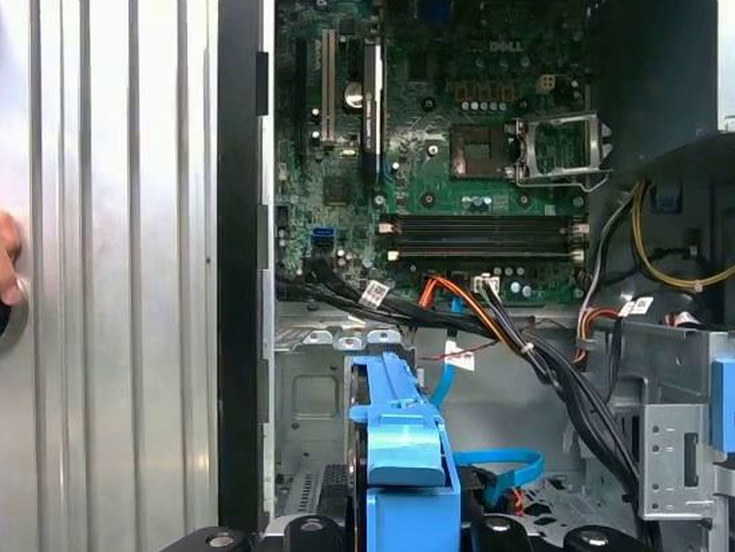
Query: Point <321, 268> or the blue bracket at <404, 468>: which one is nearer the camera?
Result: blue bracket at <404, 468>
